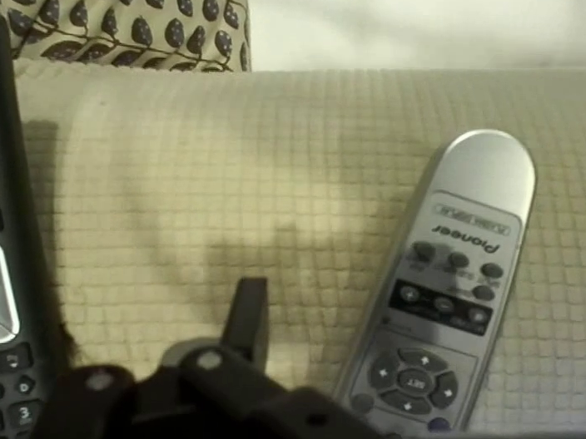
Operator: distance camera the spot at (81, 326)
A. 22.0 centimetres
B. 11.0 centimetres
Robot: A
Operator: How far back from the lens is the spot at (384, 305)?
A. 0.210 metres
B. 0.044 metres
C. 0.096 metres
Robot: A
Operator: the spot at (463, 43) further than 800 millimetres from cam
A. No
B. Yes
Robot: A
